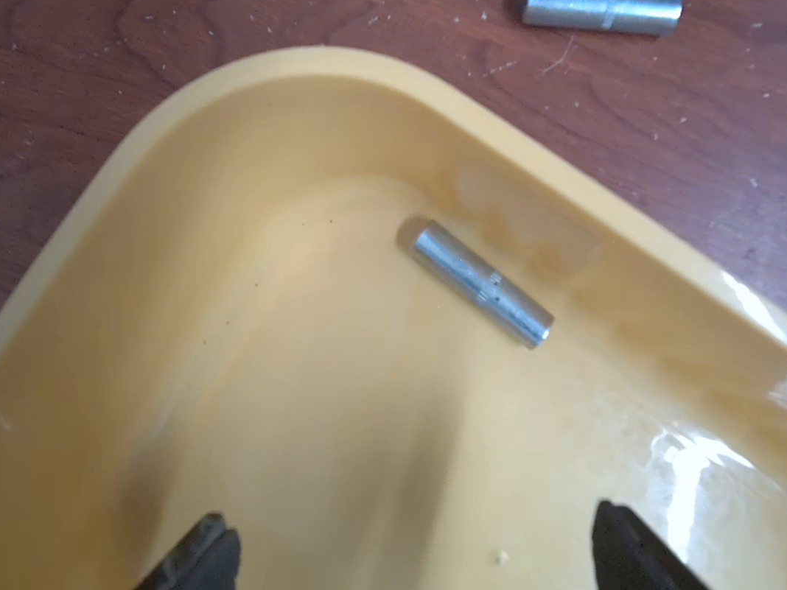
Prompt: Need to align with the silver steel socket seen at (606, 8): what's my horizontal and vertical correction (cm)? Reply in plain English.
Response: The offset is 5.7cm right and 7.9cm up.

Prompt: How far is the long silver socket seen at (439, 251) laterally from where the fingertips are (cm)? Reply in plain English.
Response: Roughly 0.5cm right.

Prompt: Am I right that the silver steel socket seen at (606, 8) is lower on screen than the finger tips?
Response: No.

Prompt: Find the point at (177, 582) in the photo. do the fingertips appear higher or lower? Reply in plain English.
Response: The fingertips are higher in the photo.

